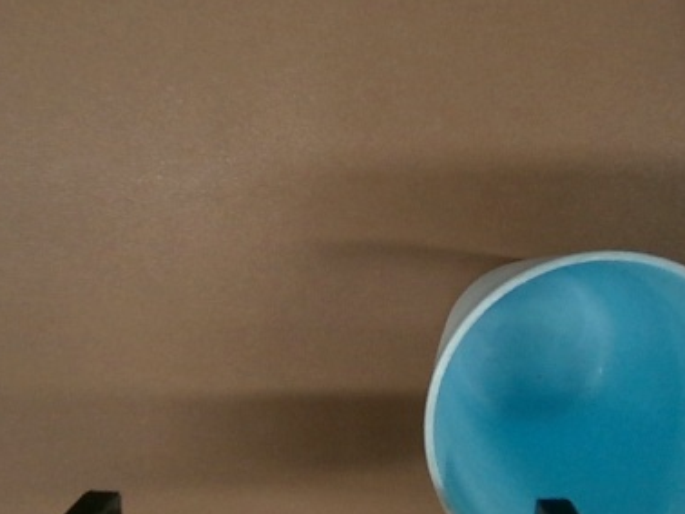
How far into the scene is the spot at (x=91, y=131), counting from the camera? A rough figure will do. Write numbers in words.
Twenty-three centimetres.
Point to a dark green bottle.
Dark green bottle not visible.
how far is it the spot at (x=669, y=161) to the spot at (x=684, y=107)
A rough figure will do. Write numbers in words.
Two centimetres.
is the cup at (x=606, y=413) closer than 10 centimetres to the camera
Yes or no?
No.
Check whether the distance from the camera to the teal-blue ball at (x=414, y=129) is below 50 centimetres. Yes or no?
Not in frame.
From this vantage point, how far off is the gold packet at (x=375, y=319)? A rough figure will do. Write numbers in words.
Gold packet not found.
